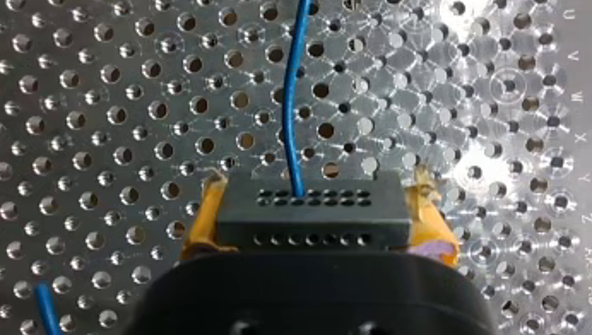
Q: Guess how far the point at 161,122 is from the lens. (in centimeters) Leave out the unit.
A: 25.4
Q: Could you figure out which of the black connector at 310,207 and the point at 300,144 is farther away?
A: point at 300,144
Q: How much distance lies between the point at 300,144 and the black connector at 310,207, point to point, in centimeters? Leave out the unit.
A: 14.2
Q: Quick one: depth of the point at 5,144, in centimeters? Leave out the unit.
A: 25.7
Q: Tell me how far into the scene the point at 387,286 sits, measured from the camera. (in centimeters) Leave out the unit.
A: 7.8
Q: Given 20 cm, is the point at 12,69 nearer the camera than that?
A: No.
